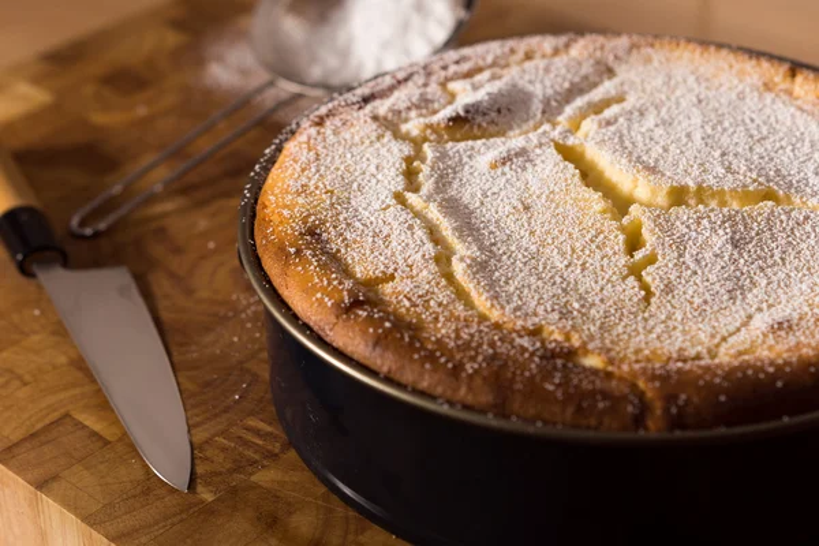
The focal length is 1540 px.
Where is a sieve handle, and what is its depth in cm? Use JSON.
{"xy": [180, 171], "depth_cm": 66.6}
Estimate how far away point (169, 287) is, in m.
0.608
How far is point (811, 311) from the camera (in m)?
0.472
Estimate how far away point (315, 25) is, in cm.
73.0
